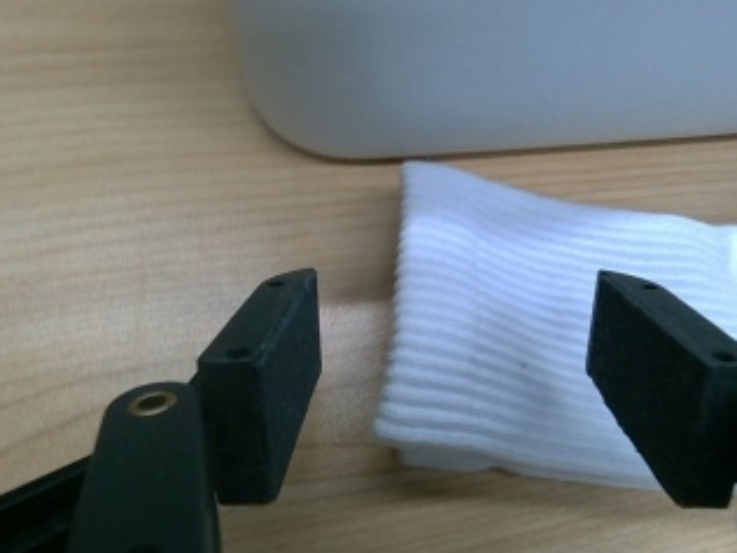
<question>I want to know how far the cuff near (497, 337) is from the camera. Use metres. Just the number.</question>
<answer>0.165</answer>
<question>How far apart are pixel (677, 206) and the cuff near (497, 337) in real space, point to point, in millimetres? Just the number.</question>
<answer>128</answer>
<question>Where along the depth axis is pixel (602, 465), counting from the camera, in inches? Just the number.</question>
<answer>6.2</answer>
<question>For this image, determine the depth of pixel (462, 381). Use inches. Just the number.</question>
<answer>6.1</answer>
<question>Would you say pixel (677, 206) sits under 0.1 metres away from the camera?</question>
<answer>no</answer>
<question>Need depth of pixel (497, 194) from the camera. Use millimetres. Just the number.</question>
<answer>192</answer>
